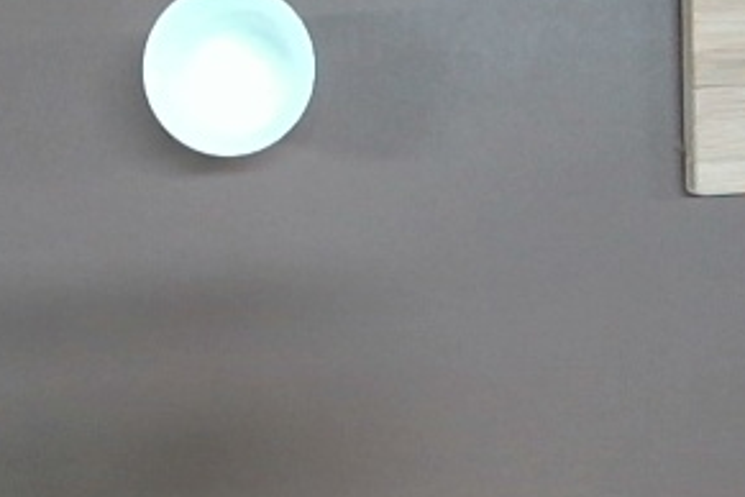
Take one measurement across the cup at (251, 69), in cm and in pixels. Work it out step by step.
Real size ≈ 7.7 cm
Endpoints: (144, 69), (313, 69)
Size in pixels = 313 - 144 = 169 px
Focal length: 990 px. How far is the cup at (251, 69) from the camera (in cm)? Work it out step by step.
Distance from the camera = focal length × real size / size in pixels = 990 × 7.7 / 169 = 45.1 cm
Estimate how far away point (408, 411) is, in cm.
54.2
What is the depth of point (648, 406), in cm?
54.0
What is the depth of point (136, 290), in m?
0.534
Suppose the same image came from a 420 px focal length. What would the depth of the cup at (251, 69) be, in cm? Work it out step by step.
Distance from the camera = focal length × real size / size in pixels = 420 × 7.7 / 169 = 19.1 cm
